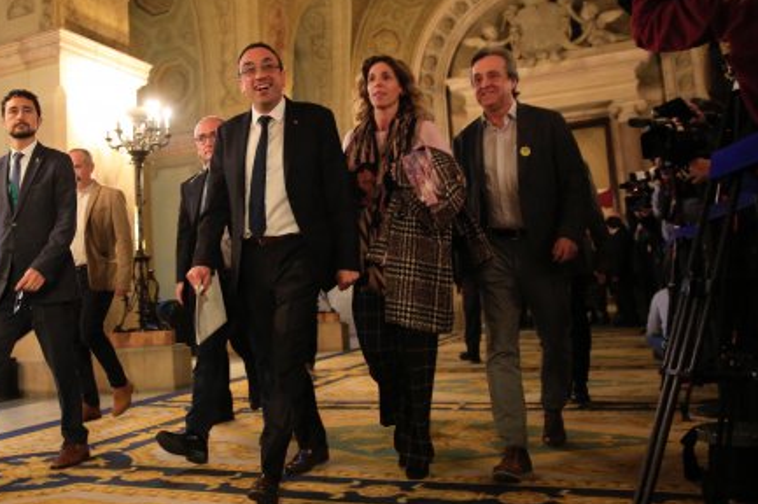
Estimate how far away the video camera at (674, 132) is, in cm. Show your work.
Opposite edges: (628, 123), (721, 123)
Actual size ≈ 32.8 cm
Apparent size = 721 − 628 = 93 px
Focal length ≈ 710 px
Distance = focal length × actual size / apparent size = 710 × 32.8 / 93 = 250.4 cm
